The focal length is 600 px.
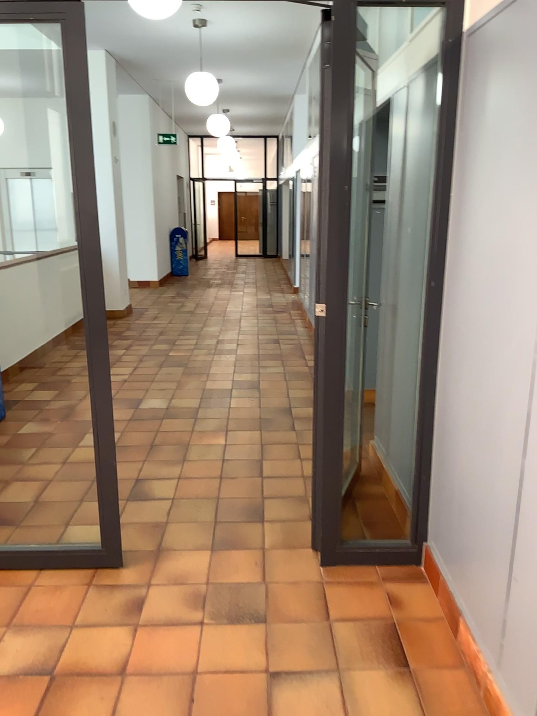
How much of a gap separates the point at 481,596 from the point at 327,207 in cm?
154

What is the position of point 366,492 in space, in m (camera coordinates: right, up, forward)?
(0.52, -0.75, 3.15)

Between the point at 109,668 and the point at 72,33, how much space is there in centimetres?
237

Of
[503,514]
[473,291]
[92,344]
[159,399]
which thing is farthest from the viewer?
[159,399]

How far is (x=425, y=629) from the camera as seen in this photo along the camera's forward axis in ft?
7.41

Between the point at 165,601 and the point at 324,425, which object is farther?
the point at 324,425

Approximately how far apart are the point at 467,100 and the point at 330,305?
3.03 feet

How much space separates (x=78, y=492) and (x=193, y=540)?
843mm

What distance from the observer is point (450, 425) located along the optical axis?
2.32 meters

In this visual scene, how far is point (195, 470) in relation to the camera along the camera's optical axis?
11.9 ft

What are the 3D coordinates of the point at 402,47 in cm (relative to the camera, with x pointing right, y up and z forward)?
(65, 146, 287)

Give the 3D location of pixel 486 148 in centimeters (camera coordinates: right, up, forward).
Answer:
(71, 65, 192)

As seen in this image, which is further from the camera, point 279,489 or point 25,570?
point 279,489

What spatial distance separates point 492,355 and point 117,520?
1805 millimetres

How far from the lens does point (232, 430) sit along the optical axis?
14.0 feet

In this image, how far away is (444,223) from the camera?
2.31 metres

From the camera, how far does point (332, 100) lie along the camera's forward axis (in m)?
2.28

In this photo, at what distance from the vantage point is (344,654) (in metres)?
2.14

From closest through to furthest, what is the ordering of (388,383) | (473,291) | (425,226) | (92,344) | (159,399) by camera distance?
(473,291) < (92,344) < (425,226) < (388,383) < (159,399)

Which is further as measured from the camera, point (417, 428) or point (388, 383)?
point (388, 383)

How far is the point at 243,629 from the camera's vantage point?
2270 mm

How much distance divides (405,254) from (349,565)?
58.4 inches

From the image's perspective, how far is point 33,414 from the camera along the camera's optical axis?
4598mm
